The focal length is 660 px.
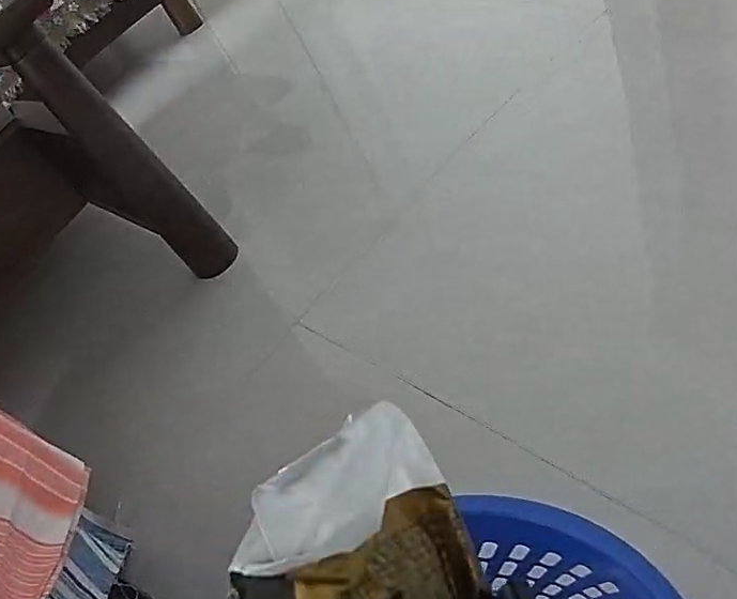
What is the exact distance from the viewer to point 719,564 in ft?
1.482

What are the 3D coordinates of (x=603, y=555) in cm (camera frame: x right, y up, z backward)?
(10.9, -11.4, -27.1)

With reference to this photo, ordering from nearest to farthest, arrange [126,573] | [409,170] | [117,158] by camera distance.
1. [126,573]
2. [117,158]
3. [409,170]

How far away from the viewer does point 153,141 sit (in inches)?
53.69

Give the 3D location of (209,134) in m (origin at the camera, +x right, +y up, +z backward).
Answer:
(-0.314, 0.341, -1.272)

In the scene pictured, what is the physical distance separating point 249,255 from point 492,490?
0.523 meters

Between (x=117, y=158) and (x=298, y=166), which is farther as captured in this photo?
(x=298, y=166)

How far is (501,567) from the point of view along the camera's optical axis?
1.089 feet

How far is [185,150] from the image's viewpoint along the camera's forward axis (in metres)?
1.269

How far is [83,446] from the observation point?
0.823m

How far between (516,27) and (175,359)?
83.4cm

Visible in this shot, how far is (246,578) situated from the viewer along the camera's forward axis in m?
0.098

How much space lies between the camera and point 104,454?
2.623ft

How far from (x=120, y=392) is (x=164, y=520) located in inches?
9.46

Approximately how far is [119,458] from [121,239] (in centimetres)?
49.0

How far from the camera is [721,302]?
0.614 m

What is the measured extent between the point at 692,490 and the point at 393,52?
3.220 feet

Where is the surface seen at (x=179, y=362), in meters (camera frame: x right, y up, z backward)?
(-0.252, -0.077, -0.853)

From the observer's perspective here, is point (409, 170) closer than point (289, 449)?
No

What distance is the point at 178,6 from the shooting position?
1769mm

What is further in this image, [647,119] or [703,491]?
[647,119]

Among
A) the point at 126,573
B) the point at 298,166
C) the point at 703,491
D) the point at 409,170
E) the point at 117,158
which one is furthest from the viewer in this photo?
the point at 298,166

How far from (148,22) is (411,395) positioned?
198.4 centimetres
